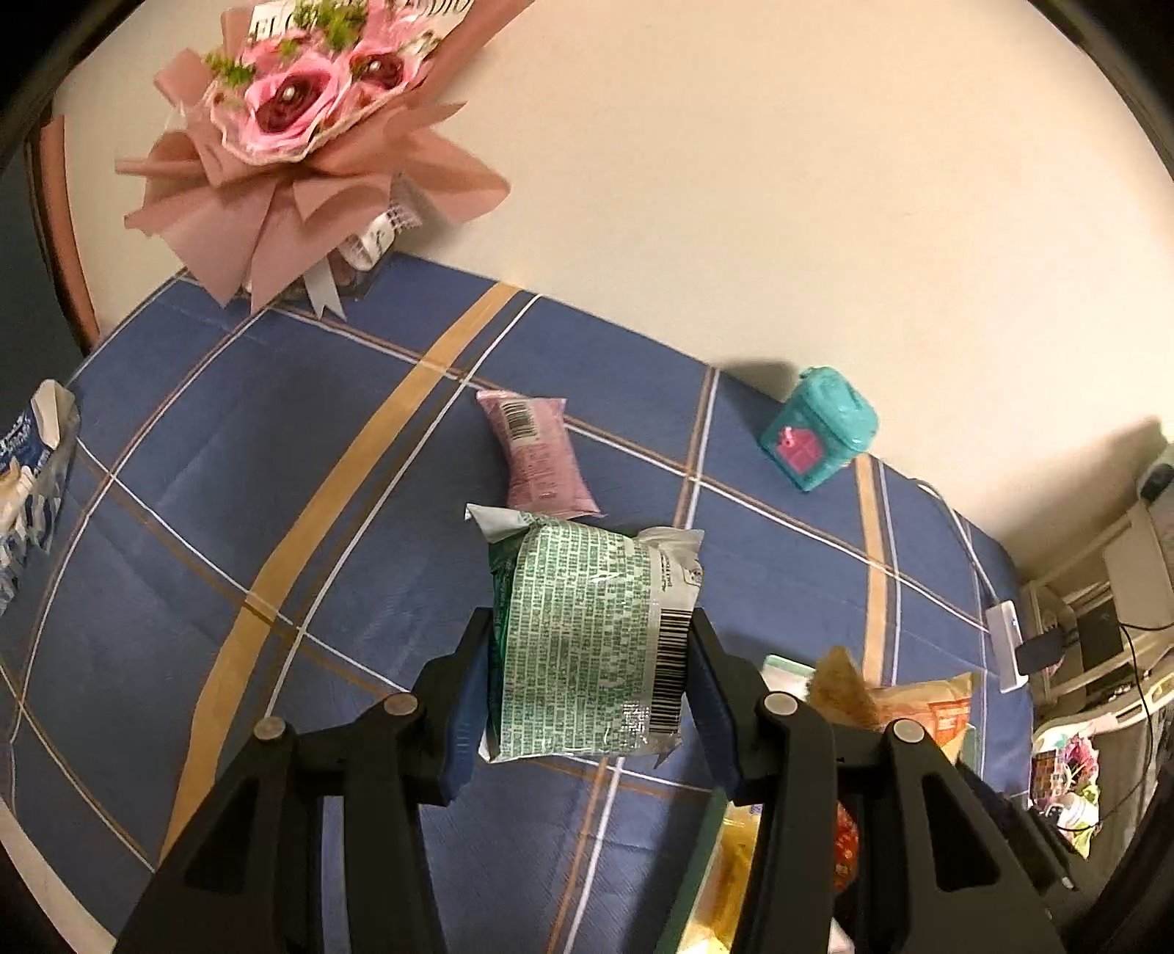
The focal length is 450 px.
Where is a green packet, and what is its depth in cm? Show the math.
Location: (593, 607)
Edges: (493, 632), (688, 623)
Size in pixels = √((688 - 493)² + (632 - 623)²) = 195 px
Physical size ≈ 4.9 cm
Depth = focal length · physical size / size in pixels = 450 · 4.9 / 195 = 11.3 cm
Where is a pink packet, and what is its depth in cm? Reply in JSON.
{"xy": [527, 425], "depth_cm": 29.3}
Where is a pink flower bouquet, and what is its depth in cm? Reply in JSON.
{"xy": [266, 180], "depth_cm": 19.1}
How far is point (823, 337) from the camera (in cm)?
38.1
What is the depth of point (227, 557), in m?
0.221
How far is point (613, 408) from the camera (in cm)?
37.1
